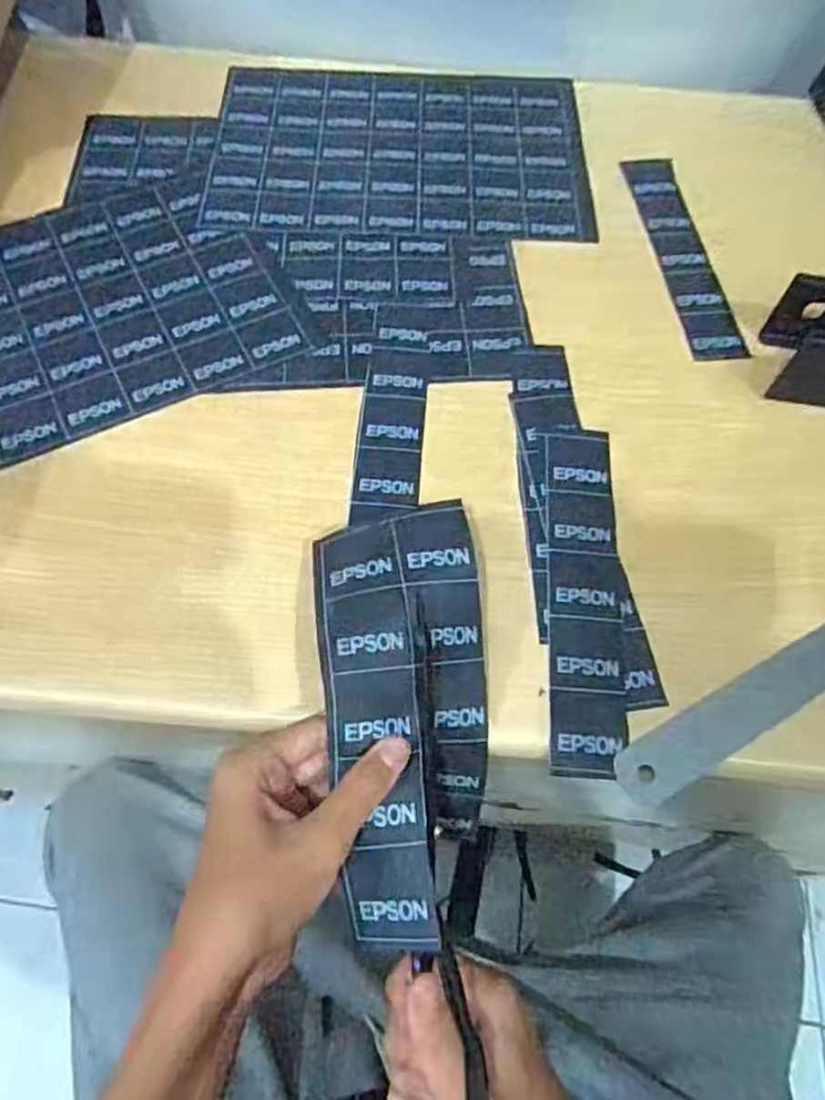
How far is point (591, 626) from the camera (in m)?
0.391
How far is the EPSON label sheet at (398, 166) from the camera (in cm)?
56.7
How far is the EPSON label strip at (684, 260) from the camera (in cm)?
52.2
